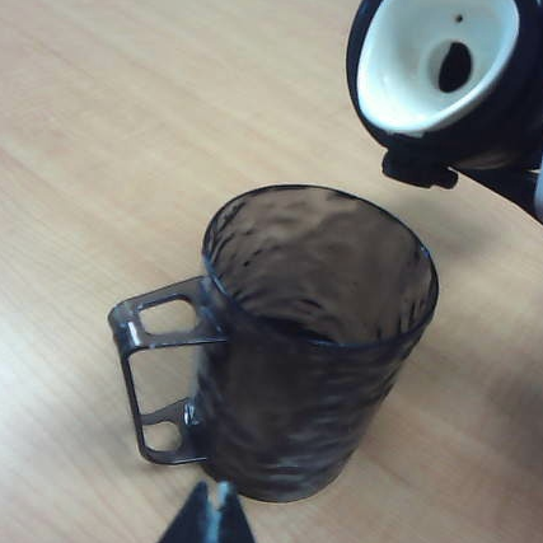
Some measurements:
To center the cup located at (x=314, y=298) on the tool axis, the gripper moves 2.8 centimetres to the right and 4.7 centimetres down.
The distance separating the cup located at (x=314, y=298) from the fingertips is 15.2 centimetres.
